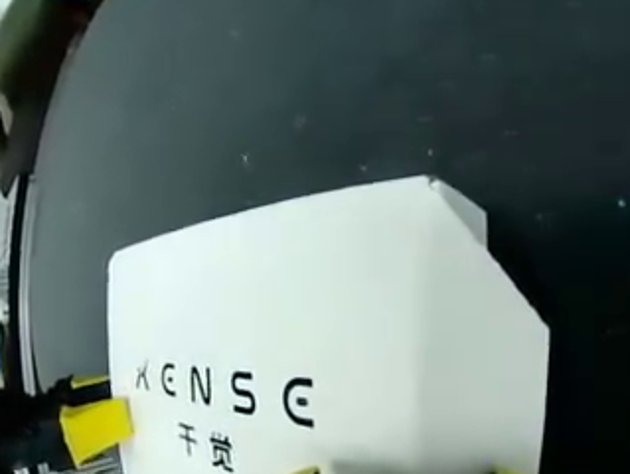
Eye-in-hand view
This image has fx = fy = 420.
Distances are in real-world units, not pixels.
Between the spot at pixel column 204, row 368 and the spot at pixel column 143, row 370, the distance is 0.057 m.
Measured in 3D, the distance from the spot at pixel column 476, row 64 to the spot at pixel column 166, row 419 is 0.197 m.
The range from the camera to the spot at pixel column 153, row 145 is 0.304 m.
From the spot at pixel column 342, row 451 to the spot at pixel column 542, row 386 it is 0.063 m.
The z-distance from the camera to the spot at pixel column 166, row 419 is 0.166 m.
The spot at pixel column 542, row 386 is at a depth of 0.104 m.
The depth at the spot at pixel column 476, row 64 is 0.143 m.
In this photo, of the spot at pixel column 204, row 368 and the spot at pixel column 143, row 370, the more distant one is the spot at pixel column 143, row 370.
